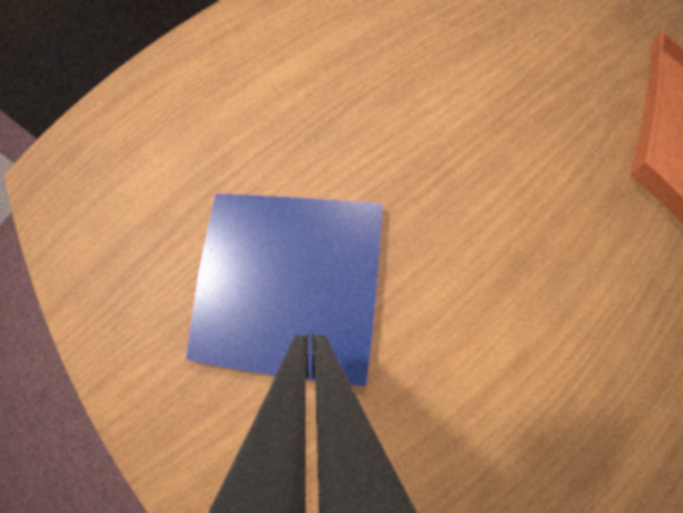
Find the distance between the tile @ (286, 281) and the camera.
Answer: Roughly 6.9 inches.
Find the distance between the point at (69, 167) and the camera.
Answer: Roughly 8.2 inches.
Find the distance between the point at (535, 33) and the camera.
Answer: Roughly 8.8 inches.
